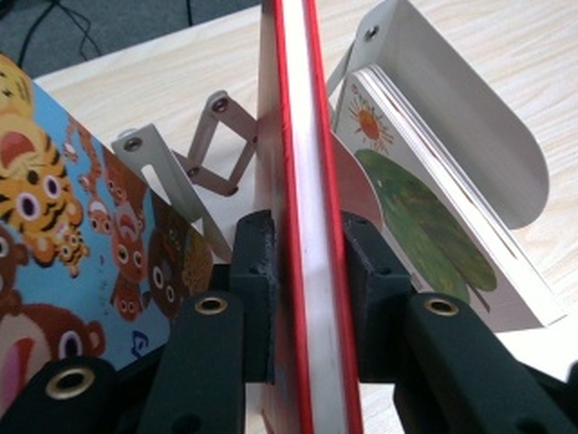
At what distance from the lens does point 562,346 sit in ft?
1.060

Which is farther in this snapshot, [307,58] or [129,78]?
[129,78]

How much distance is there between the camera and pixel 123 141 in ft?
0.621

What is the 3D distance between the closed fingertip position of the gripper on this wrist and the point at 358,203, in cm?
11.1

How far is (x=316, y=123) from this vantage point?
0.327 feet

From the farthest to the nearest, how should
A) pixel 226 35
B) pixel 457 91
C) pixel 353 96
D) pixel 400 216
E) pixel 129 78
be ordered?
pixel 226 35
pixel 129 78
pixel 400 216
pixel 353 96
pixel 457 91

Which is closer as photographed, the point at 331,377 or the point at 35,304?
the point at 331,377

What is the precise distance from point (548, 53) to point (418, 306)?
49.0cm

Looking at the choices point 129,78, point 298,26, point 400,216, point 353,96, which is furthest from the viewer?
point 129,78

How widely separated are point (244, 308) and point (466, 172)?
0.649ft

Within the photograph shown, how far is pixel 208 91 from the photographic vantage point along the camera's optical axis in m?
0.390

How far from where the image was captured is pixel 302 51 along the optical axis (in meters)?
0.113

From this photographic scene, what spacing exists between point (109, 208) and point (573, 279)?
37.1 centimetres

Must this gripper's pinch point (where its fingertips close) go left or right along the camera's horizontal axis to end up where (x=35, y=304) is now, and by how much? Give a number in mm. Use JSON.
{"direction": "left", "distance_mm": 77}

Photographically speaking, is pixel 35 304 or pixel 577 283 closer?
pixel 35 304

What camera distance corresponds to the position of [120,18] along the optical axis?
125.3 centimetres

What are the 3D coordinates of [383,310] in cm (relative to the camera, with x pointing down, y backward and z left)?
(1.8, -7.8, -1.9)

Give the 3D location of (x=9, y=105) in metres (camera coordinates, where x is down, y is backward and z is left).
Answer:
(-0.035, -0.116, 0.087)

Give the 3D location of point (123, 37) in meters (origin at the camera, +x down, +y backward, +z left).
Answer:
(-0.577, -1.225, 0.531)

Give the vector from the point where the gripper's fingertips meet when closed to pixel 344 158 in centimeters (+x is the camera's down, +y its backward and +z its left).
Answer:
(-3.8, -9.0, -2.5)

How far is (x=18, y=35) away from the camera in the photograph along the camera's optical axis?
47.30 inches

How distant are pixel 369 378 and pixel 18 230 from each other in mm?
103

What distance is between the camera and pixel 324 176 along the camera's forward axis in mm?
94

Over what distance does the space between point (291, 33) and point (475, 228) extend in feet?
0.503

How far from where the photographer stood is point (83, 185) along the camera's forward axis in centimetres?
14.9

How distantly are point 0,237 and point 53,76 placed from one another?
35.8 cm

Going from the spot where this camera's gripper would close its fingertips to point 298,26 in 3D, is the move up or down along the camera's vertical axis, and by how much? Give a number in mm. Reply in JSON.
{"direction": "up", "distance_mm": 65}
